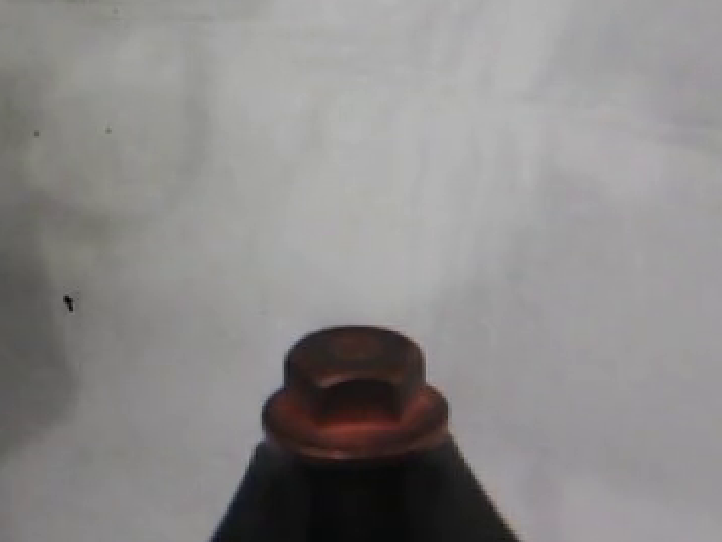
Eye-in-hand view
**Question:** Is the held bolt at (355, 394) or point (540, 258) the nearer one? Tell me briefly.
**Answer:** The held bolt at (355, 394) is nearer.

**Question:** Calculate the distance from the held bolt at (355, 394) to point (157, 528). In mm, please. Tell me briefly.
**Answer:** 163 millimetres

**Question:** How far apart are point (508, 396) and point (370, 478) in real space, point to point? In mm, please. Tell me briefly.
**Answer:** Somewhere around 157 millimetres.

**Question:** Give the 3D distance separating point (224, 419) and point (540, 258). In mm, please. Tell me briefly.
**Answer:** My estimate is 90 millimetres.

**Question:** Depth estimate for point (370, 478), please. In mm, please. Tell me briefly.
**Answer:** The depth is 99 millimetres.

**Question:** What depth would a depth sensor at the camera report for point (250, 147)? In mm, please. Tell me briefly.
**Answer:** 257 millimetres, roughly.

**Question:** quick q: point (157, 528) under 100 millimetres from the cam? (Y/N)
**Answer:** N

